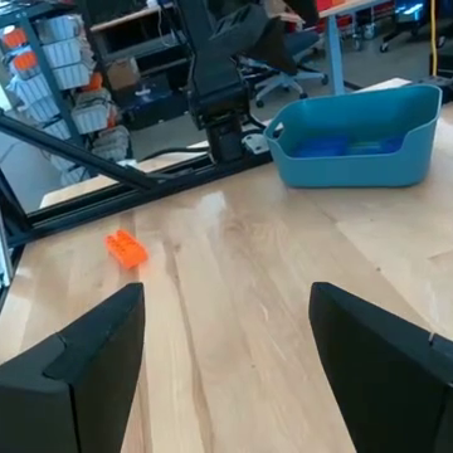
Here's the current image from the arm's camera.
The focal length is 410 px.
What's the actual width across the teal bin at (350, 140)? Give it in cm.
17.9 cm.
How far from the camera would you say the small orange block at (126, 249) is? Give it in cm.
50.8 cm.
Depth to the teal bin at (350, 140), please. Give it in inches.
23.2 in.
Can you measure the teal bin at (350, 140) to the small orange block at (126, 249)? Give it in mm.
357 mm.
